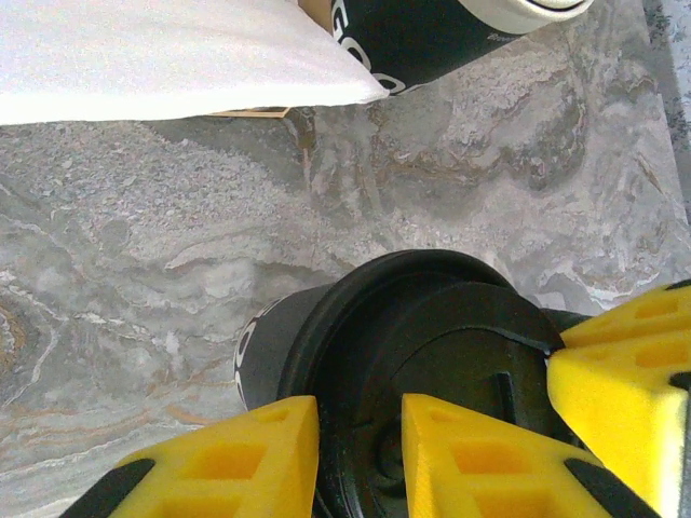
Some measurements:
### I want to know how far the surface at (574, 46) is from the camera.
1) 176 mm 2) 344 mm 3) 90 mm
2) 344 mm

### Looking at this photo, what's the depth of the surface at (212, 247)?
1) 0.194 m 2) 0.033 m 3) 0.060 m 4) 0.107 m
1) 0.194 m

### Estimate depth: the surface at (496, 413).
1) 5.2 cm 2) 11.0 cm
2) 11.0 cm

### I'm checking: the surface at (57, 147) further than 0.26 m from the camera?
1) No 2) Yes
1) No

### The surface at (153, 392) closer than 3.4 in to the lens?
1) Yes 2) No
2) No

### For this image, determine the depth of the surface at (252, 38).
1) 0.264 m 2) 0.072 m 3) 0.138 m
3) 0.138 m

